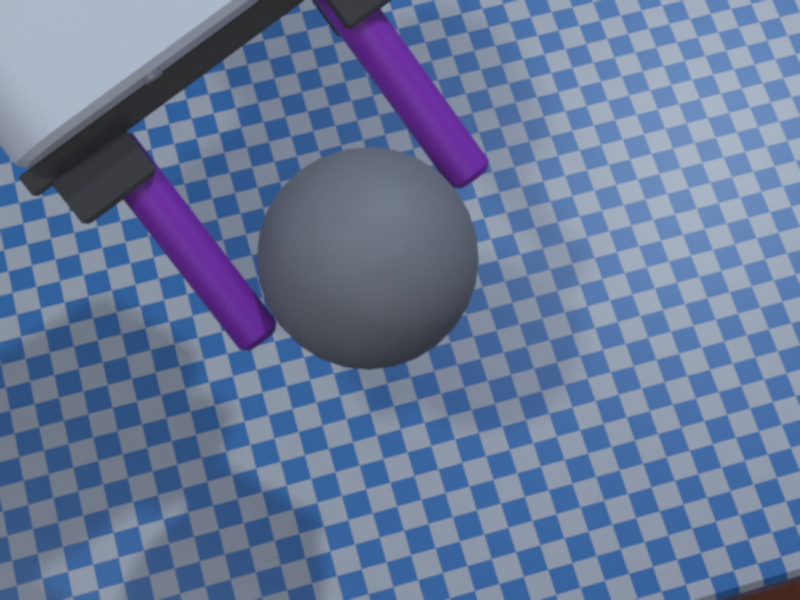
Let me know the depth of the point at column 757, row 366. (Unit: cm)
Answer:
46.3 cm
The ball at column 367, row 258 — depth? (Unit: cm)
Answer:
31.9 cm
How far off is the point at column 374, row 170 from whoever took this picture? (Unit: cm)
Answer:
32.8 cm
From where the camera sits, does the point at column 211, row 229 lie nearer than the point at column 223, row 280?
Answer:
No
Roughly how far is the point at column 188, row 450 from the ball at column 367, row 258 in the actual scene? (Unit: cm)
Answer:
15.6 cm
